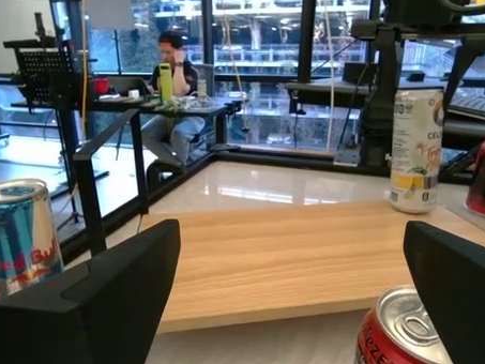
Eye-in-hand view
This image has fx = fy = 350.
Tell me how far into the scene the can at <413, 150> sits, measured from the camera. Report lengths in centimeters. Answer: 40.9 centimeters
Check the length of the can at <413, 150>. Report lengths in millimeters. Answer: 151 millimeters
